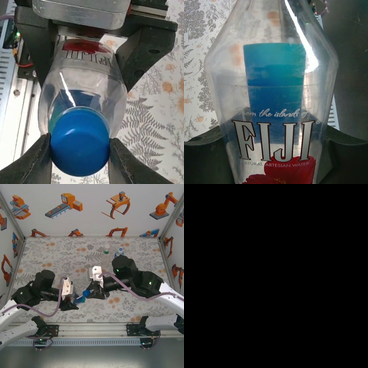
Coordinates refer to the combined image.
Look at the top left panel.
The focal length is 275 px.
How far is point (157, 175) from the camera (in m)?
0.092
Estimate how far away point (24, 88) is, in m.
0.527
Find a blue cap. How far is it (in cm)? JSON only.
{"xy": [80, 142], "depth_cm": 13.1}
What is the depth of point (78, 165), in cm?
13.5
